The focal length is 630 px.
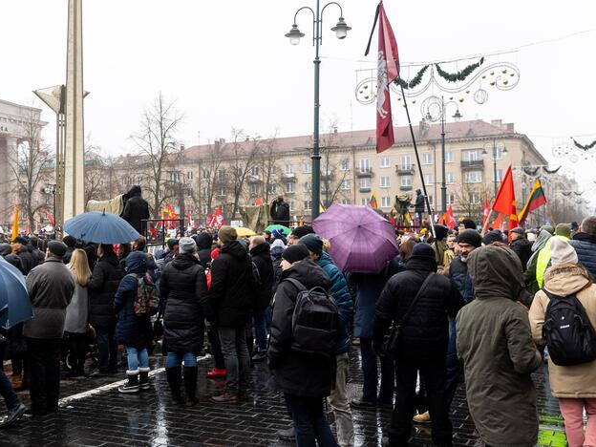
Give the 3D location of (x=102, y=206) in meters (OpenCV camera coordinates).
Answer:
(-4.50, -0.39, 14.32)

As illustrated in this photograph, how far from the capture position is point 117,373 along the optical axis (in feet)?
31.3

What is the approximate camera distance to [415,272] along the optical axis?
236 inches

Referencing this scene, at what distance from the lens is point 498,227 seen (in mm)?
19022

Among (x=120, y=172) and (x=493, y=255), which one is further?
(x=120, y=172)

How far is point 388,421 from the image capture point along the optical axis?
7052 millimetres

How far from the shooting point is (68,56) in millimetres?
15239

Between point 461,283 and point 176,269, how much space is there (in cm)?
351

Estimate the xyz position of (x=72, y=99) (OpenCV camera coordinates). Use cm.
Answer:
(-552, -303, 1516)

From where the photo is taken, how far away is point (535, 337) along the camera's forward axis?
17.0 feet

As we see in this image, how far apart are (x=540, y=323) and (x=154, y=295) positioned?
5051 mm

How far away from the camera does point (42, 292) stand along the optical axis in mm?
7410

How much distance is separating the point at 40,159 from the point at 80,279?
4934 cm

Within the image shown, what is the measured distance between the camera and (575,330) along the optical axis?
16.3 feet

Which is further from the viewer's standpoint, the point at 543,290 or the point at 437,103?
the point at 437,103

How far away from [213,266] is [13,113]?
7169cm

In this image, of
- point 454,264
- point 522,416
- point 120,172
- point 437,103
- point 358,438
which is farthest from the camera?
point 120,172

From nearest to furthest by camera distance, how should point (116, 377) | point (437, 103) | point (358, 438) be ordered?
point (358, 438) < point (116, 377) < point (437, 103)

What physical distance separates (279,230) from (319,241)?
6.64 meters

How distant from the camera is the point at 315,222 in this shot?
808cm

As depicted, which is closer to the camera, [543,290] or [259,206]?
[543,290]

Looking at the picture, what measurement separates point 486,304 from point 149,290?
4.97 m

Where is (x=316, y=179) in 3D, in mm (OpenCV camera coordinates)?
(475, -1148, 16385)
